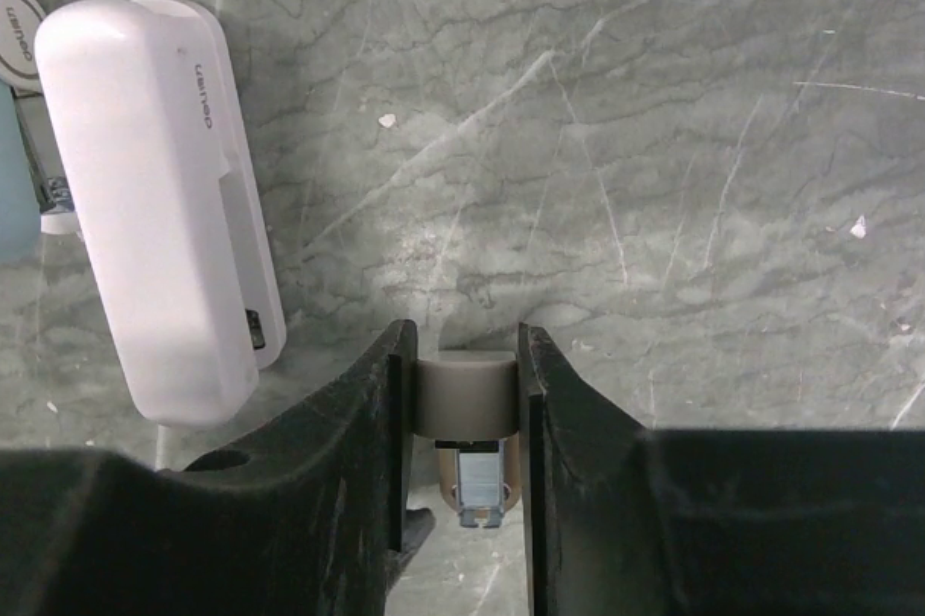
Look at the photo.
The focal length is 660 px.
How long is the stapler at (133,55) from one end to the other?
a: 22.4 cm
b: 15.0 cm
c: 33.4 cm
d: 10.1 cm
d
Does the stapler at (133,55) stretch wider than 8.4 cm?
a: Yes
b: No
b
